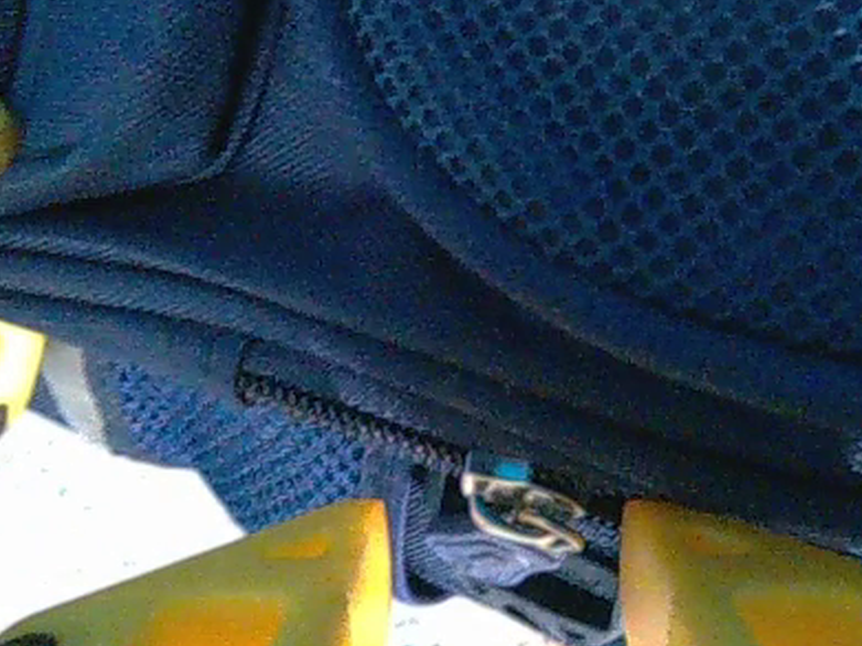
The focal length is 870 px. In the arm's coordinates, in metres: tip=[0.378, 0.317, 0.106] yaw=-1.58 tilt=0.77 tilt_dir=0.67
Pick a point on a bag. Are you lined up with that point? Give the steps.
Bag: pixel (625, 89)
Going straight down, the gripper lands at: (525, 536)
Offset right in the image ~ 0.019 m
Offset up in the image ~ 0.045 m
Image right, in the arm's axes = (cos(yaw), sin(yaw)) = (cos(-1.58), sin(-1.58)) = (-0.009, -1.000)
Image up, in the arm's axes = (-sin(yaw), cos(yaw)) = (1.000, -0.009)
Move = offset right * image right + offset up * image up = 0.019 * (-0.009, -1.000) + 0.045 * (1.000, -0.009) = (0.045, -0.019) m
Goal = tip + move = (0.378, 0.317) + (0.045, -0.019) = (0.423, 0.298) m
Distance to move = sqrt(0.045**2 + (-0.019)**2) = 0.049 m
Lined up (within 0.02 m)? 0.049 >= 0.02, so no
